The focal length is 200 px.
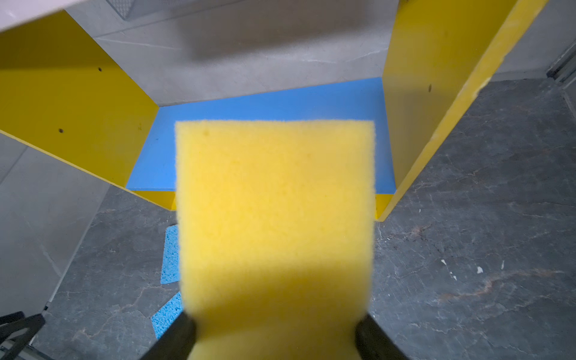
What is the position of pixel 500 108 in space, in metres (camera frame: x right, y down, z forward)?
(0.466, -0.139, 0.417)

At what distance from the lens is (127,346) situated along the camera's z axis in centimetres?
42.2

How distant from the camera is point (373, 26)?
429 millimetres

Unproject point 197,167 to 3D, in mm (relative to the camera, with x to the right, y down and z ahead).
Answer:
(-24, -4, 63)

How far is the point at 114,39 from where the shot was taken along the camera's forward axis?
0.57m

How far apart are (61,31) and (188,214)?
46.5cm

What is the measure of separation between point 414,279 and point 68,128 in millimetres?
616

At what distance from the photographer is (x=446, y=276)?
331 millimetres

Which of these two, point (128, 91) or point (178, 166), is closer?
point (178, 166)

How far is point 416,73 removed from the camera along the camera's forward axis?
0.20 m

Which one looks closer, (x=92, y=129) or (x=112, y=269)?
(x=92, y=129)

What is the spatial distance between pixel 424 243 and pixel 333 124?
0.40 metres

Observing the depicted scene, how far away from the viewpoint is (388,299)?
1.107ft

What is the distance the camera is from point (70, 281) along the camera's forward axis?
1.744 feet

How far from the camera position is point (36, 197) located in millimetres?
550

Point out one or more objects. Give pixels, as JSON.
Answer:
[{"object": "thick yellow sponge", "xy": [274, 218]}]

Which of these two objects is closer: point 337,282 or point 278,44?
point 337,282

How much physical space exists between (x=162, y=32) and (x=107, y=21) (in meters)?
0.14
